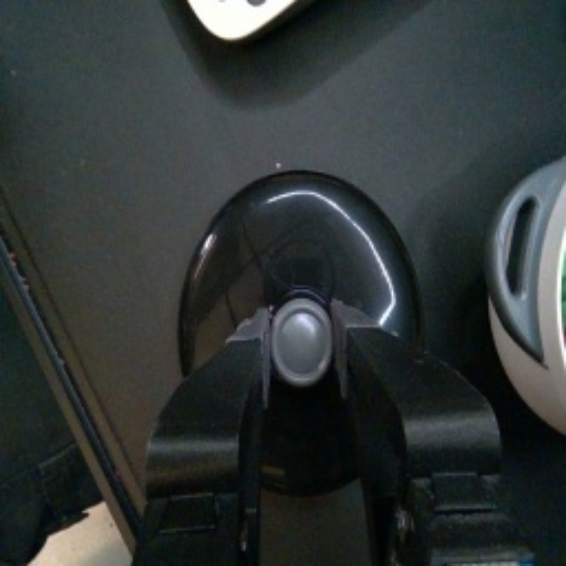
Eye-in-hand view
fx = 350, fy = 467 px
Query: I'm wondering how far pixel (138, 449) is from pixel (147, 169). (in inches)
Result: 4.4 in
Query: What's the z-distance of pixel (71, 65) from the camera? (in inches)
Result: 7.5 in
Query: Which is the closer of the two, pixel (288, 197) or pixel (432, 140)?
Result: pixel (288, 197)
